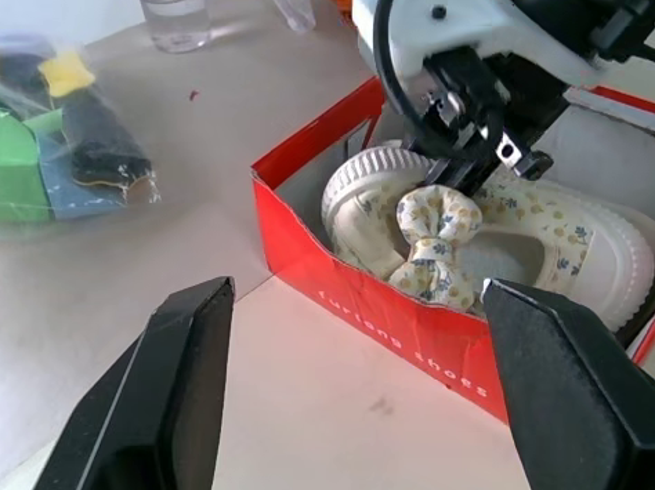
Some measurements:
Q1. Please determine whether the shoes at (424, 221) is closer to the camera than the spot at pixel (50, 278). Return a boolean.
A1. True

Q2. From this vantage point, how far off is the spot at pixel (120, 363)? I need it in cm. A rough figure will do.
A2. 7 centimetres

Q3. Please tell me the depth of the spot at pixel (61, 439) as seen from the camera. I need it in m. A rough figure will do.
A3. 0.06 metres

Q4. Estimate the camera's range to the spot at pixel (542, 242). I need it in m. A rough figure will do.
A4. 0.28 metres

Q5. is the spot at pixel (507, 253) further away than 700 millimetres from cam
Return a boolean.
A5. False

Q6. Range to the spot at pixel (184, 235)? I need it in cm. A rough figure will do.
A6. 36 centimetres

